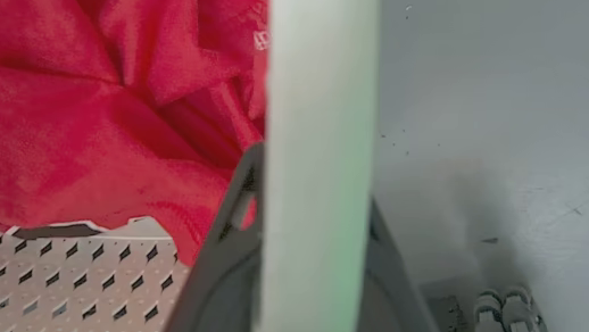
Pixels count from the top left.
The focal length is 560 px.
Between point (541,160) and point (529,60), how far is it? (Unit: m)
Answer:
about 0.074 meters
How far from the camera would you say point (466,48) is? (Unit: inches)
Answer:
about 15.2 inches
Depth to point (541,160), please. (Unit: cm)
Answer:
about 40.4 centimeters
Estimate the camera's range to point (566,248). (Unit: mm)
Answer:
about 424 millimeters
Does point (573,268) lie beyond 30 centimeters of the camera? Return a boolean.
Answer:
true
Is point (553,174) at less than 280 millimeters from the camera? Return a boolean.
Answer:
false
